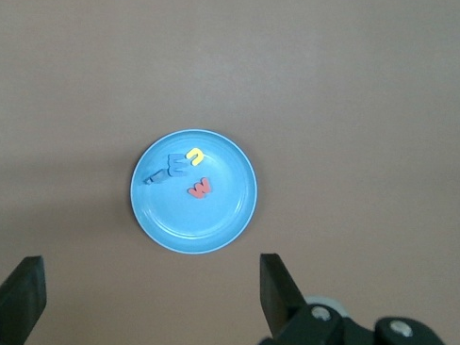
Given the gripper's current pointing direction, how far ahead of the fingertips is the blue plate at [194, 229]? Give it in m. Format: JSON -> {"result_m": 0.409}
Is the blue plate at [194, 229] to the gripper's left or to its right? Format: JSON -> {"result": "right"}
